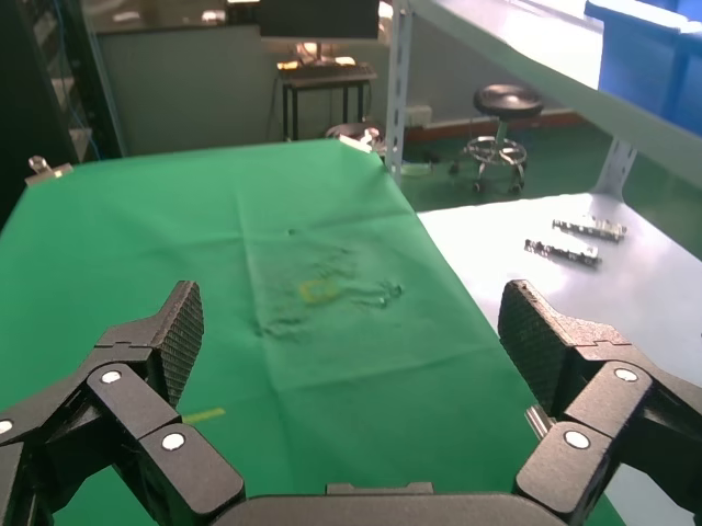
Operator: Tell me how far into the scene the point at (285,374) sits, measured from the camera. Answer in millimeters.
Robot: About 475 mm.
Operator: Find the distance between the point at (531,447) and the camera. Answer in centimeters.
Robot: About 42.6 cm.
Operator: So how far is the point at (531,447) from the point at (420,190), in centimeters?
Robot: About 205.5 cm.
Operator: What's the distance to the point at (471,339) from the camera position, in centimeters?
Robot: About 52.2 cm.
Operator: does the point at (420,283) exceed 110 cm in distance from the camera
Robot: No.
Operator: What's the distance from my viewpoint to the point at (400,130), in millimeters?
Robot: About 795 mm.
